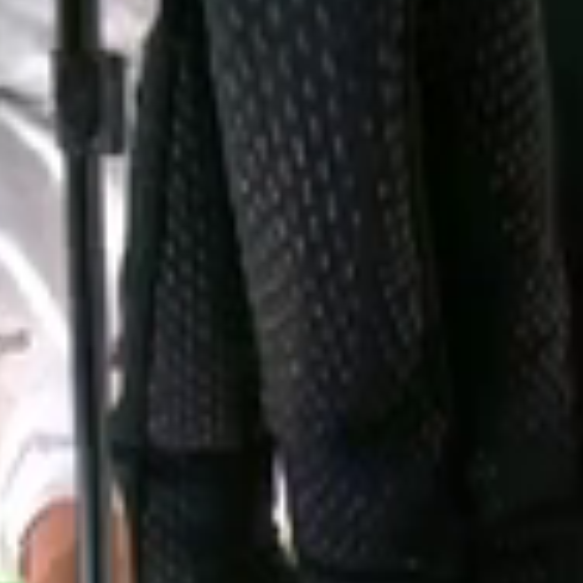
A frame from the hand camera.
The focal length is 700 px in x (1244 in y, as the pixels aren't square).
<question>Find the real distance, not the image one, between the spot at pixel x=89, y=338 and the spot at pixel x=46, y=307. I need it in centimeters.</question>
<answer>30.7 centimeters</answer>
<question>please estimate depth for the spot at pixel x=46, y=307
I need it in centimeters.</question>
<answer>69.9 centimeters</answer>
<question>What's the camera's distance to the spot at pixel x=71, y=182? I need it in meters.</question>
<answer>0.409 meters</answer>
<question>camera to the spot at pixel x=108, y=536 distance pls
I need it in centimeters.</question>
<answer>42.8 centimeters</answer>
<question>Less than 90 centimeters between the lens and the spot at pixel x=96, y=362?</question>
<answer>yep</answer>
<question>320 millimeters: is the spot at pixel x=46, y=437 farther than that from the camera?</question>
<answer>yep</answer>
